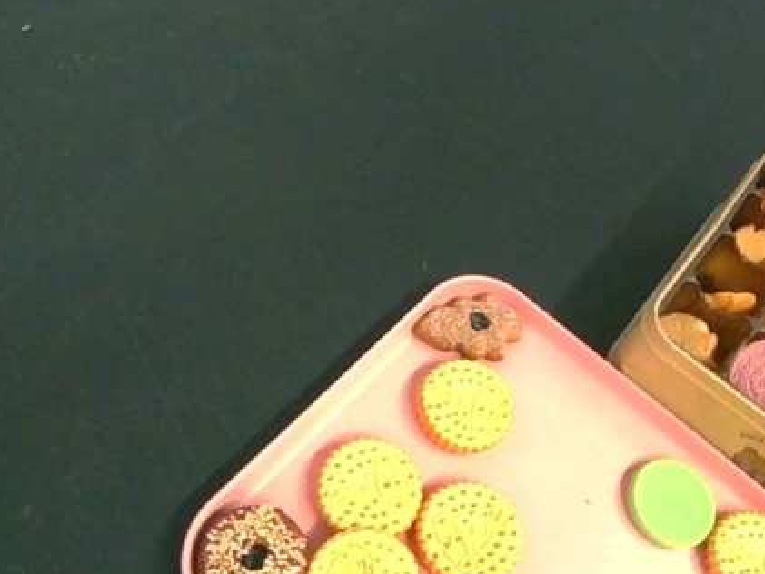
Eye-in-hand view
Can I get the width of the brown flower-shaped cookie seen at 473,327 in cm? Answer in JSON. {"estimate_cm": 4.7}
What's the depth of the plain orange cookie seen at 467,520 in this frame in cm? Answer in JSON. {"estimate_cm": 35.1}
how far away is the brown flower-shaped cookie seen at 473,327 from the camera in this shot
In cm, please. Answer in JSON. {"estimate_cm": 40.3}
